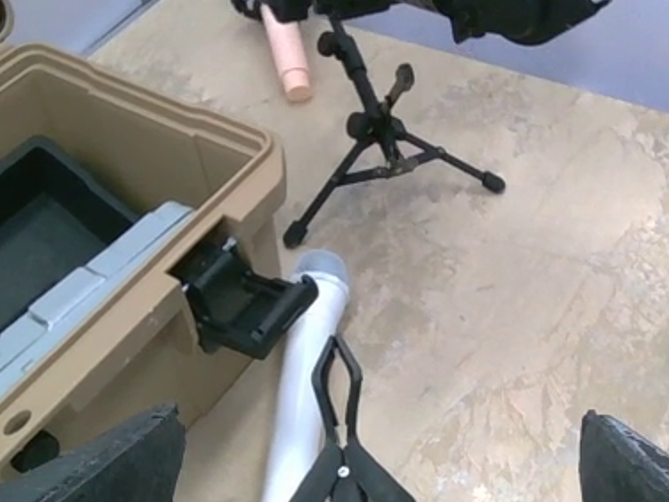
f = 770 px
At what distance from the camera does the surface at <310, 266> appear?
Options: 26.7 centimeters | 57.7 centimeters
57.7 centimeters
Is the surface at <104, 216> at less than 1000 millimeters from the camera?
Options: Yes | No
Yes
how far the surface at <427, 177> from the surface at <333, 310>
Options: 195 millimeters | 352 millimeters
195 millimeters
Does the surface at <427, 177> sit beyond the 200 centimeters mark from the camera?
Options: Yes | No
No
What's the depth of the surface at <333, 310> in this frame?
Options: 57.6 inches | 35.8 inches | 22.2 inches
22.2 inches
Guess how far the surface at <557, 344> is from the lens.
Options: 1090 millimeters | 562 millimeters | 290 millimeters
562 millimeters
